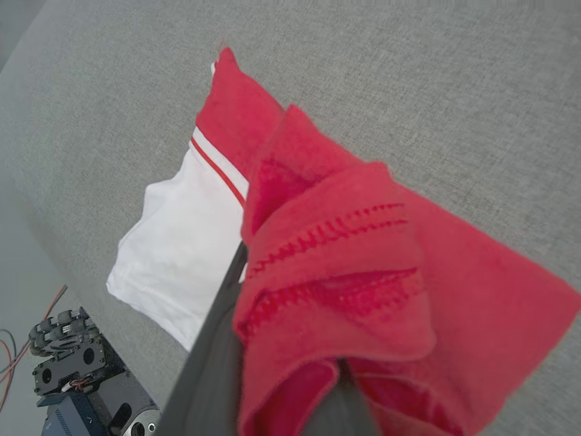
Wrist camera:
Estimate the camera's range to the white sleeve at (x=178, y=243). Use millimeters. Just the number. 180
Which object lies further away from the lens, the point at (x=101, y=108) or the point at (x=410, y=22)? point at (x=101, y=108)
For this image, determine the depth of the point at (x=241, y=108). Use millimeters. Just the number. 180
